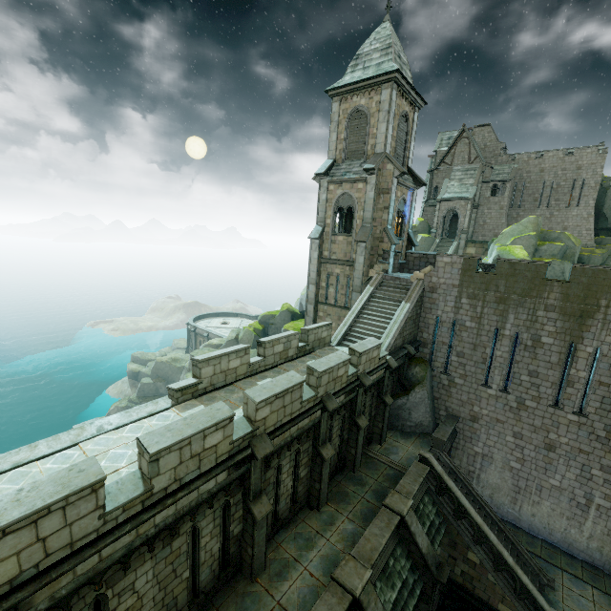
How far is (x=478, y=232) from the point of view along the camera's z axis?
149ft

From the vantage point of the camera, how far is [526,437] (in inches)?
658

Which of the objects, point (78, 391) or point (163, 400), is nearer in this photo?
point (163, 400)

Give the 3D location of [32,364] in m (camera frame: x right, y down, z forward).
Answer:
(-56.79, 12.23, 63.66)

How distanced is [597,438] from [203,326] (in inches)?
2014

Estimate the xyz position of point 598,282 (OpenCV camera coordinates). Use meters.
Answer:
(13.78, -1.10, 14.38)

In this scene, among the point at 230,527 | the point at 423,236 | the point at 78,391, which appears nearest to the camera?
the point at 230,527

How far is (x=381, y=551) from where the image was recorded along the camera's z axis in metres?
10.3

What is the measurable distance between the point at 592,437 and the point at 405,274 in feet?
44.0

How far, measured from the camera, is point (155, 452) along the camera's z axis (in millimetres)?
6434

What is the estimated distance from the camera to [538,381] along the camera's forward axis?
16.3m

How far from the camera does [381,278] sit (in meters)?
21.0

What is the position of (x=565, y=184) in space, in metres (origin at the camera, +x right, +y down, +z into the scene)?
(34.99, -16.24, 41.09)

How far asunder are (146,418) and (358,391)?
27.9 ft

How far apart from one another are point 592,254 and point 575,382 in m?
31.6

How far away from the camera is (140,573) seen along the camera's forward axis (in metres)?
7.02

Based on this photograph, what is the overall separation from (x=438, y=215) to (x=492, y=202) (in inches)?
292

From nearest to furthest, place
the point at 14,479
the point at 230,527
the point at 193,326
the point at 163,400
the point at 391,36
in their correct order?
1. the point at 14,479
2. the point at 230,527
3. the point at 163,400
4. the point at 391,36
5. the point at 193,326

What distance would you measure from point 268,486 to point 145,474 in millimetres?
4920

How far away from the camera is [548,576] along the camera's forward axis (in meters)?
14.3

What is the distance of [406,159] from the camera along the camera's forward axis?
2414 cm

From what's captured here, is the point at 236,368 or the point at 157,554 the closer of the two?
the point at 157,554
